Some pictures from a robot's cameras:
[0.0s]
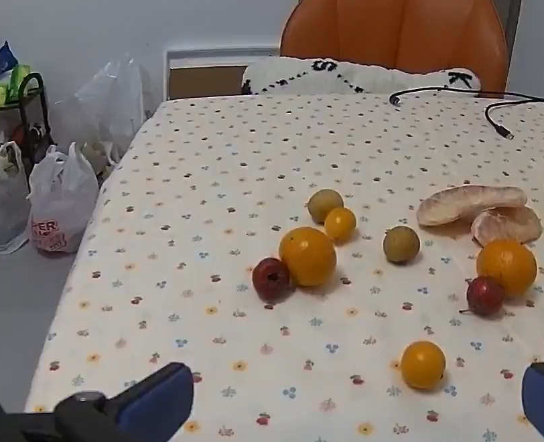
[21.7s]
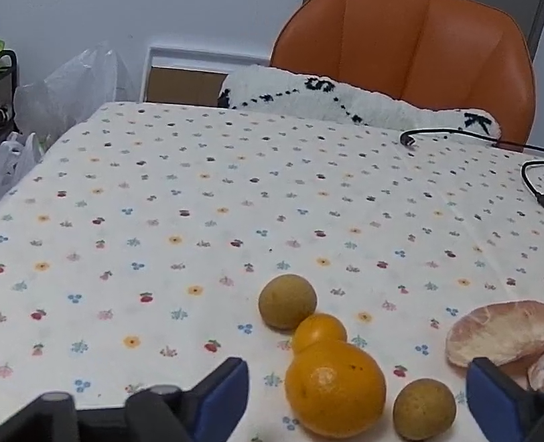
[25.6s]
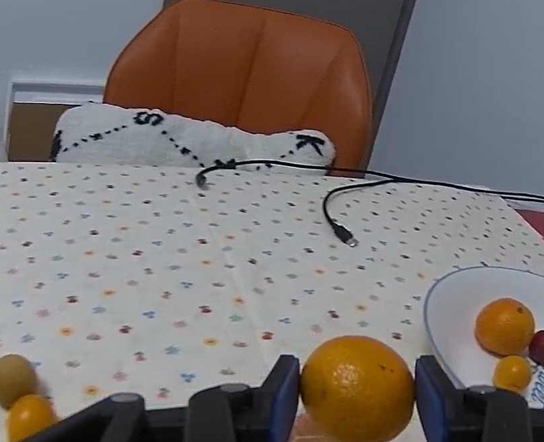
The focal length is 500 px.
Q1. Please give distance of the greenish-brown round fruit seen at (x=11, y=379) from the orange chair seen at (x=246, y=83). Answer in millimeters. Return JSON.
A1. {"estimate_mm": 778}

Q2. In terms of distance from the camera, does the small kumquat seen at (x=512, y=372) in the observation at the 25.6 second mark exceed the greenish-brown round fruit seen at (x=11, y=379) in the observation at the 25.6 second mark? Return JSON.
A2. {"estimate": true}

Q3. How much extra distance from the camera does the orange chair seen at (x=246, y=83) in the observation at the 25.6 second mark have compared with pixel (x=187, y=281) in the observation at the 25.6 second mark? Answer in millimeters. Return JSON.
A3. {"estimate_mm": 564}

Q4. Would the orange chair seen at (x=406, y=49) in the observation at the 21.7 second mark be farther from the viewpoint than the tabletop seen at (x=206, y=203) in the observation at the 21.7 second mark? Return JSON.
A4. {"estimate": true}

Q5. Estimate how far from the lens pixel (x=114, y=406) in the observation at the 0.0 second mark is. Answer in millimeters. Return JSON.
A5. {"estimate_mm": 100}

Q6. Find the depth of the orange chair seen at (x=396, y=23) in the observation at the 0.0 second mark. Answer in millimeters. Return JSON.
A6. {"estimate_mm": 1021}

